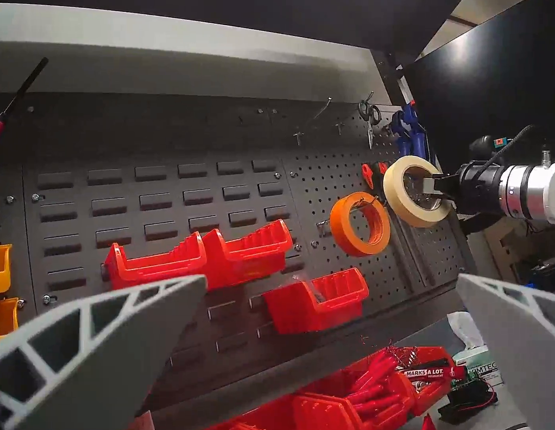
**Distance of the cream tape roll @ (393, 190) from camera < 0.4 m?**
No.

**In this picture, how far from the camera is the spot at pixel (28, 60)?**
0.734 m.

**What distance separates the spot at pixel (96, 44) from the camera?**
0.812 m.

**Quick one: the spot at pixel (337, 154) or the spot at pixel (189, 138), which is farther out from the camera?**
The spot at pixel (337, 154).

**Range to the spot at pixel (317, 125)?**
0.875 m.

